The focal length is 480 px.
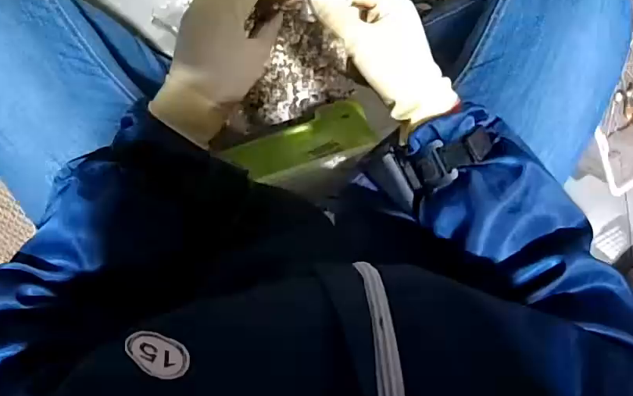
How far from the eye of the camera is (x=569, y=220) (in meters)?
0.357

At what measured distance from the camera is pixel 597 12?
0.341 metres

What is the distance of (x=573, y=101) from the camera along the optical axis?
0.370 metres

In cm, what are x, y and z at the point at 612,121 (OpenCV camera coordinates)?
(65.2, -13.9, 90.6)

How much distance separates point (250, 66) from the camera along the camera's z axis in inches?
14.35

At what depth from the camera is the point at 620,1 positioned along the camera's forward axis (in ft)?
1.122

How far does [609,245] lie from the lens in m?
1.000

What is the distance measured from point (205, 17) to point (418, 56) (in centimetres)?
17.3

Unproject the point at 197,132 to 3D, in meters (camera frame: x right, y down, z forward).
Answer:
(-0.090, -0.048, 0.353)

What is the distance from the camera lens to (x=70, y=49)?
35.7 cm

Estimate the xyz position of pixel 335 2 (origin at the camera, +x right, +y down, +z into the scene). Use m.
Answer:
(0.016, -0.158, 0.369)

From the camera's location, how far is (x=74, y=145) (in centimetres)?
35.8

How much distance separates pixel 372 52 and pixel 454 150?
101 millimetres

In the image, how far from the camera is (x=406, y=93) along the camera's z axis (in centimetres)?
36.3
